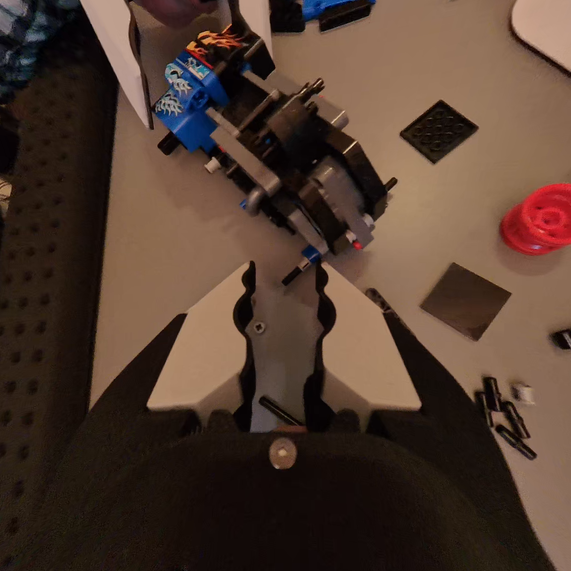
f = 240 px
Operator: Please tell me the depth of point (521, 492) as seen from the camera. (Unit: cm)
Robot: Roughly 11.6 cm from the viewpoint.
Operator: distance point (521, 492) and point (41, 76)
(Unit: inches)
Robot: My estimate is 19.5 in.
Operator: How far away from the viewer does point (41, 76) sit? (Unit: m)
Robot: It's roughly 0.246 m from the lens.
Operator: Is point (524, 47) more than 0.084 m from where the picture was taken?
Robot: Yes
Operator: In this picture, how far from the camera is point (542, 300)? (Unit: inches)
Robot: That's 5.1 in.
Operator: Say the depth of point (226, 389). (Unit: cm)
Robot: Around 6.7 cm.
